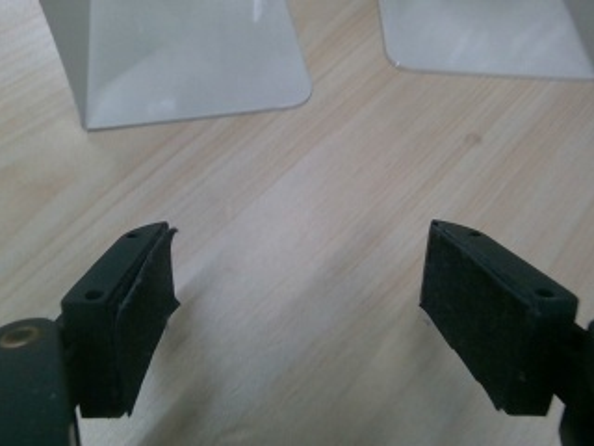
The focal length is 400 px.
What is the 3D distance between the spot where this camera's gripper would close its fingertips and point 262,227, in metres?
0.019

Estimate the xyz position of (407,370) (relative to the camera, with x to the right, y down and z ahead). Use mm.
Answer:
(30, 41, 115)

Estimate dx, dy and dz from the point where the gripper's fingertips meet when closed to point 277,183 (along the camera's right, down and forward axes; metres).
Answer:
(-0.006, -0.021, 0.023)

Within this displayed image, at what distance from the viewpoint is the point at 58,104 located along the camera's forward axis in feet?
0.463

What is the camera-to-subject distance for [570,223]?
5.63 inches

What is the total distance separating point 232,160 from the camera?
0.457ft

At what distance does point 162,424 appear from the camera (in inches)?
3.97

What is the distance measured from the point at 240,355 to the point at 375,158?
8.2 cm

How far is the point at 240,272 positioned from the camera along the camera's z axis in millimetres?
122

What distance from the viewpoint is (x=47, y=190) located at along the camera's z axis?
0.412ft

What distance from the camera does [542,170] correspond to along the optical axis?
152 mm

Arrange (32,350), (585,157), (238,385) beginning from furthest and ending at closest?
(585,157)
(238,385)
(32,350)

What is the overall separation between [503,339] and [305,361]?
0.055 metres

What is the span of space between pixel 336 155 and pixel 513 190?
62 millimetres

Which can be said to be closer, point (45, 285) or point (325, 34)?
point (45, 285)

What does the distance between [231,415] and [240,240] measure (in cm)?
5.0

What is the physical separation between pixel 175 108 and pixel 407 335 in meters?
0.110

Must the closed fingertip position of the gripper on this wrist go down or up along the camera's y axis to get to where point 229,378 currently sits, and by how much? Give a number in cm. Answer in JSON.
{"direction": "down", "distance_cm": 3.5}

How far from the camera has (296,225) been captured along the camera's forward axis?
13.1 cm

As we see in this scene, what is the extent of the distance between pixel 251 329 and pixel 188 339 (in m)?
0.018

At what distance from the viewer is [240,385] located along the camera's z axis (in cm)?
10.7

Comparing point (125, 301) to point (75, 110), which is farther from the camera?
point (75, 110)

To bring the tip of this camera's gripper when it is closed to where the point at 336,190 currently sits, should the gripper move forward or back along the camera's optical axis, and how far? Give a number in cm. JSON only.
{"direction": "forward", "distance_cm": 2.5}

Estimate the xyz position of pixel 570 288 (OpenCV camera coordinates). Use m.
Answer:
(0.084, 0.020, 0.132)

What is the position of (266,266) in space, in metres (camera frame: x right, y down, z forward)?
(-0.010, 0.013, 0.123)

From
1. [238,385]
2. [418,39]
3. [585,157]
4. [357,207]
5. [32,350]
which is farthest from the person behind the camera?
[418,39]
